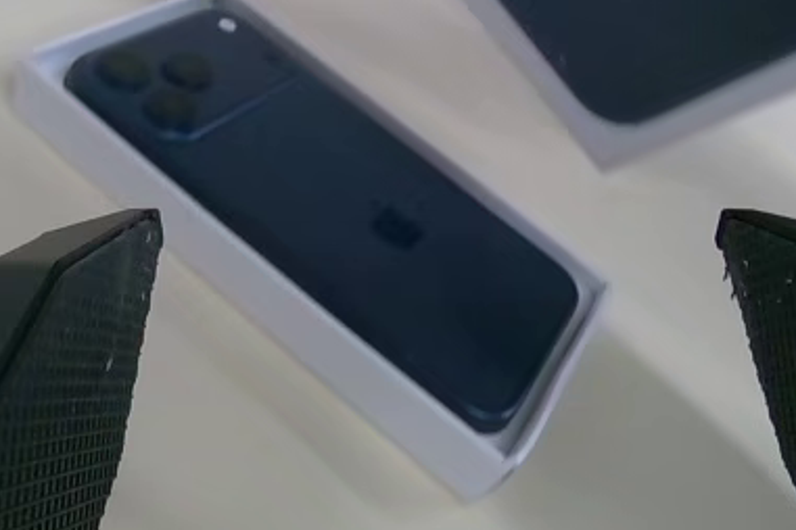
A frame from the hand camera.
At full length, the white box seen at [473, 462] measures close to 7 inches.
